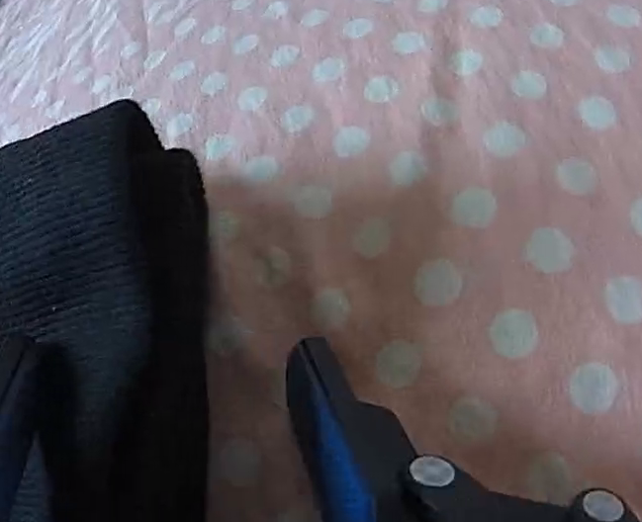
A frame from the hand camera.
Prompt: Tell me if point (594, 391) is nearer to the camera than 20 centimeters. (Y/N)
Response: Y

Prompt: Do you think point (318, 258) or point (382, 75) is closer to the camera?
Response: point (318, 258)

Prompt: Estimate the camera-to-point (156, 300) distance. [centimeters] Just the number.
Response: 12.6

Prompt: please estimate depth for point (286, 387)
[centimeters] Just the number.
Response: 12.1

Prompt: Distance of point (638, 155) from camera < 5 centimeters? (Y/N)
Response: N

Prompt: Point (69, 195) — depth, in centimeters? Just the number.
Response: 13.0

